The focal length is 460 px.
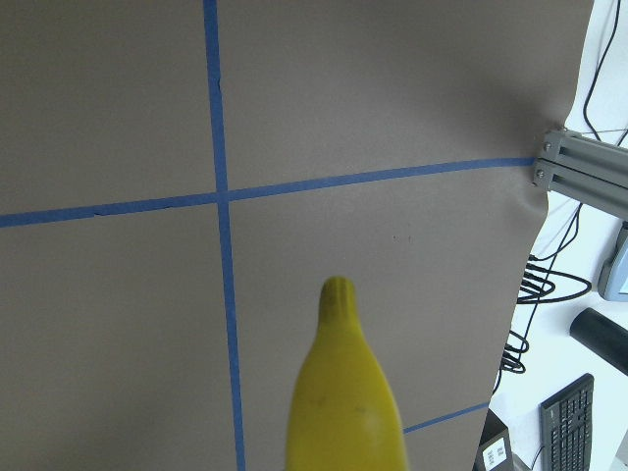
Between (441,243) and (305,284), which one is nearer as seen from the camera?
(305,284)

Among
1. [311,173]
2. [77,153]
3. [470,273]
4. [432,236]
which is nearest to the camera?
[77,153]

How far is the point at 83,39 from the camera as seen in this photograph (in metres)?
0.318

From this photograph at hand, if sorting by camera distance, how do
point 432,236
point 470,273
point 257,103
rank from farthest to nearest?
point 470,273
point 432,236
point 257,103

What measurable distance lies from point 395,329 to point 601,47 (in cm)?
49.5

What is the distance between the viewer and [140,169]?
0.369m

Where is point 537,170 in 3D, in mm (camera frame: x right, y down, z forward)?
(262, -79, 535)

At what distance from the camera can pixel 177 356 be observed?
45.8cm

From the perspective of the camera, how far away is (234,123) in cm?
38.2

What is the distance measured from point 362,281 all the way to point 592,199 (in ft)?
0.847

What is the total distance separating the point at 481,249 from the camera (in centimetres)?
56.3

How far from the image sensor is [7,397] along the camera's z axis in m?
0.406

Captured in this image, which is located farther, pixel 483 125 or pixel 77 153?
pixel 483 125

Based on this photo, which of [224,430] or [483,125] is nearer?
[483,125]

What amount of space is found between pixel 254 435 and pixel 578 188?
1.524ft

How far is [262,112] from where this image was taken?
38.8 cm

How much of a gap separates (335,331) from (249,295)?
0.328 m

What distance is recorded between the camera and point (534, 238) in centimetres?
59.1

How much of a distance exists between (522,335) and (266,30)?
72.8 centimetres

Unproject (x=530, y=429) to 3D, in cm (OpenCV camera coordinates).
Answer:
(48.6, 43.2, 102.2)

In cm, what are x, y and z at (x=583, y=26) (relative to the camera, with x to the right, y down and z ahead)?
(28.5, -22.4, 47.8)

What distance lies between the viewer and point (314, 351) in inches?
5.48

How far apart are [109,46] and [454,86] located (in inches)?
12.29
